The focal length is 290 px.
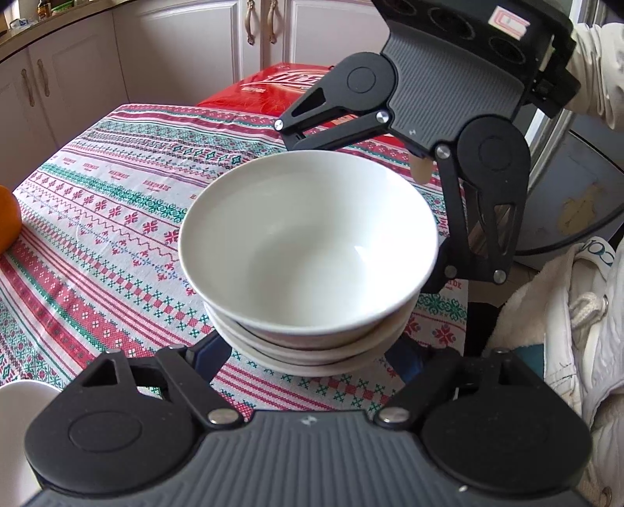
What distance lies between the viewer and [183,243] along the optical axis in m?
0.11

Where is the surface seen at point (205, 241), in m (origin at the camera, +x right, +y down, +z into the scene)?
(-0.048, -0.010, 0.128)

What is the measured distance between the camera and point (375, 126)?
146 mm

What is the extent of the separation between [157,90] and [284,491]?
1.19 m

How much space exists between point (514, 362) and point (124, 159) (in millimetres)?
409

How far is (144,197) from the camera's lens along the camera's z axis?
0.25 meters

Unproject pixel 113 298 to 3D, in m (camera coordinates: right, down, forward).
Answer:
(-0.150, 0.027, 0.186)

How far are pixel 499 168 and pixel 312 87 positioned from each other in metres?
0.12

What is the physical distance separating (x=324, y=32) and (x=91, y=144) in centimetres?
60.8

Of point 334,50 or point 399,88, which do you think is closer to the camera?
point 399,88

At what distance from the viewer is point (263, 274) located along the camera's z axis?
0.487 ft

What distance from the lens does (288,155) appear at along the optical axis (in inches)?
5.99

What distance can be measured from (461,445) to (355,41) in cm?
80.2

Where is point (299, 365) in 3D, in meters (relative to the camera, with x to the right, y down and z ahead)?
(-0.004, 0.040, 0.107)

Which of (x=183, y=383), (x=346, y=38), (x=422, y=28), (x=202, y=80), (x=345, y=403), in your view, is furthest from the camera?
(x=202, y=80)

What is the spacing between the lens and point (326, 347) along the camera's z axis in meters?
0.10

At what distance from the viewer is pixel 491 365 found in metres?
0.08

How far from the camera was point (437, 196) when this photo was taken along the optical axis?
0.914 feet

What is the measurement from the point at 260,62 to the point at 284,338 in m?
0.84

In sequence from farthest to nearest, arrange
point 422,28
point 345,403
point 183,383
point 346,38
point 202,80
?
point 202,80 > point 346,38 > point 345,403 > point 422,28 > point 183,383

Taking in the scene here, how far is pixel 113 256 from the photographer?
0.21 m

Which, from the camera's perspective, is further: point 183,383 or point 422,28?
point 422,28

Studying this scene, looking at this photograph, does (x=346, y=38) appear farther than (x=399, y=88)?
Yes
